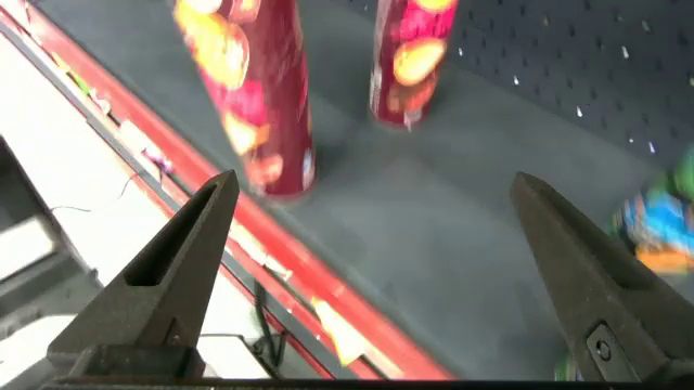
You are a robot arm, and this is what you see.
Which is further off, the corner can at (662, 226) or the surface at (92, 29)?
The surface at (92, 29)
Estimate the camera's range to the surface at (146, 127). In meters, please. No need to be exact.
0.40 meters
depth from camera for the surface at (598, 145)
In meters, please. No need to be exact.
0.36 meters
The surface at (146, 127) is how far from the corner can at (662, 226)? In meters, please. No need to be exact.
0.48 meters
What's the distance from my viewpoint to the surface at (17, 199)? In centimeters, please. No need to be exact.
43 centimeters
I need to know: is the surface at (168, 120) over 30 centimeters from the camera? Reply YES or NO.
YES
